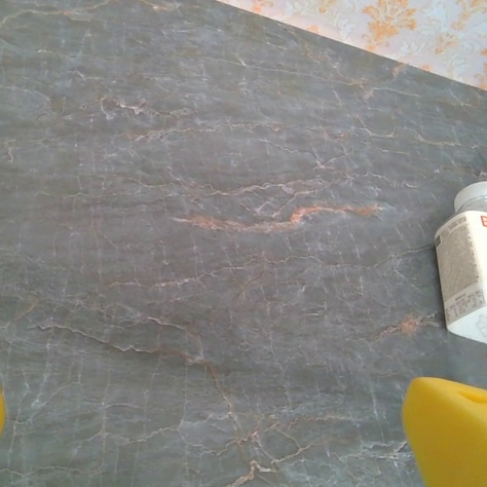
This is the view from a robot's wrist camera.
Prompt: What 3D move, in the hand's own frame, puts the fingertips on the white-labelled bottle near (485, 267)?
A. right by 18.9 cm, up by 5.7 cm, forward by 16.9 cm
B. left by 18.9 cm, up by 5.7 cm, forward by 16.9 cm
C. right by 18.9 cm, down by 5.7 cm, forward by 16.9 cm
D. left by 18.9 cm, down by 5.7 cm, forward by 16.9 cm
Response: C.

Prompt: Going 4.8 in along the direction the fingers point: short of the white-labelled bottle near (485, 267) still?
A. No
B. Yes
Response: B.

